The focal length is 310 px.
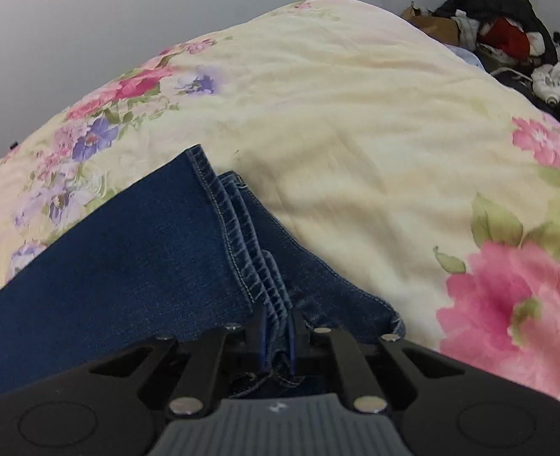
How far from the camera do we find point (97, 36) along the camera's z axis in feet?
4.153

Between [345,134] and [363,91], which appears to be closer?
[345,134]

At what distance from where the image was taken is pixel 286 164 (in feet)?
0.899

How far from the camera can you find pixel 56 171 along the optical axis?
408 millimetres

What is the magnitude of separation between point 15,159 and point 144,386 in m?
0.789

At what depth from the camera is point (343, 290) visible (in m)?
0.169

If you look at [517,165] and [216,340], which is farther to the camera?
[517,165]

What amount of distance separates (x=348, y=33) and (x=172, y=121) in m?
0.298

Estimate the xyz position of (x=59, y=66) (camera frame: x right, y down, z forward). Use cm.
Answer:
(-126.9, -94.8, 130.4)

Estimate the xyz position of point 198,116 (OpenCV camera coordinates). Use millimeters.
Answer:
(-100, -139, 365)

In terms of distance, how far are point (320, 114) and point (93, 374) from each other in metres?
0.295

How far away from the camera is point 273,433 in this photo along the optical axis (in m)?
0.047

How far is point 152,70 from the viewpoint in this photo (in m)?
0.545

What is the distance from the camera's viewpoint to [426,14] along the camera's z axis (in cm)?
144.1

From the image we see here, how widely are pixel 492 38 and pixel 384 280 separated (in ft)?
6.334

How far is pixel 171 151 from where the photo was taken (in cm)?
33.0

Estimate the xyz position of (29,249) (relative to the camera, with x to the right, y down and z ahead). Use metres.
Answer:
(-0.323, 0.023, 0.310)

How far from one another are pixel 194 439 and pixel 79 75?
1.997 m

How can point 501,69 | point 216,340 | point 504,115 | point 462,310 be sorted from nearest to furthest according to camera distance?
point 216,340
point 462,310
point 504,115
point 501,69

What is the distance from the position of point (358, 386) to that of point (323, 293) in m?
0.113

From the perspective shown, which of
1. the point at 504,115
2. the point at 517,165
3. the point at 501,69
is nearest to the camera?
the point at 517,165

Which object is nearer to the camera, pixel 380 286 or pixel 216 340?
pixel 216 340

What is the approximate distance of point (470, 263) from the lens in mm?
183
